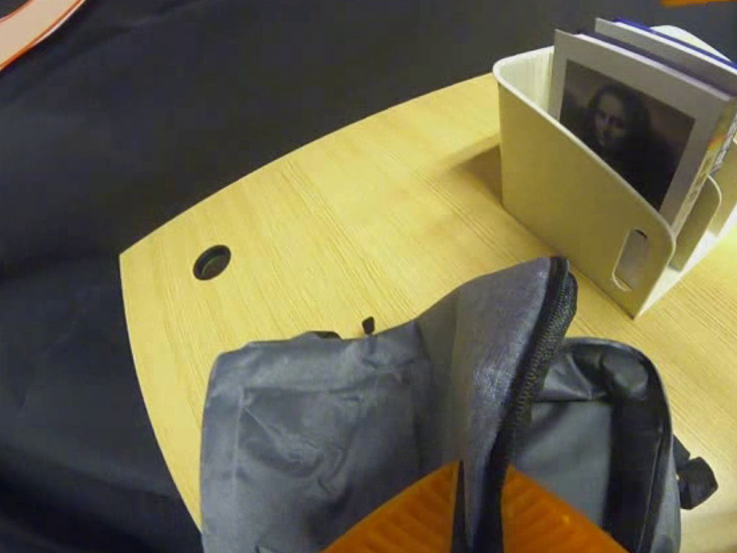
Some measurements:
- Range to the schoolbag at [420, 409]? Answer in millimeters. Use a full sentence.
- The camera sees the schoolbag at [420, 409] at a depth of 331 mm.
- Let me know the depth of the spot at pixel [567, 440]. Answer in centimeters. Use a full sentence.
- The estimated depth of the spot at pixel [567, 440] from the camera is 28.7 cm.
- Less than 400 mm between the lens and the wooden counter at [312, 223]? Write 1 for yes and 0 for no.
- 0
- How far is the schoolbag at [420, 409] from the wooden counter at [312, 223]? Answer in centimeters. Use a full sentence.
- The actual distance between the schoolbag at [420, 409] and the wooden counter at [312, 223] is close to 31.2 cm.
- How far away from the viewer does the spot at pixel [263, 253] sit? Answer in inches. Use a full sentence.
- The camera sees the spot at pixel [263, 253] at a depth of 20.8 in.
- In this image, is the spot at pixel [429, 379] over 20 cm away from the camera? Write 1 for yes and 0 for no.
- 1
